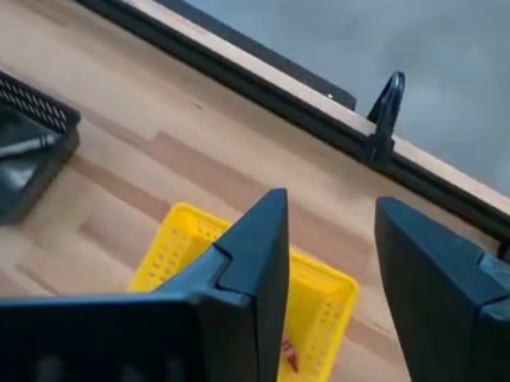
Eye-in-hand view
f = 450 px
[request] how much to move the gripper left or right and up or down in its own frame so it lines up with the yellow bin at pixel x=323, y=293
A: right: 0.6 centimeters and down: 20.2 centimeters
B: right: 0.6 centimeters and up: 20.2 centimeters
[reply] A
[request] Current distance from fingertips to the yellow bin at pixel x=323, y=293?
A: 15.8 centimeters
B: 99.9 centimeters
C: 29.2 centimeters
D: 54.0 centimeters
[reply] C
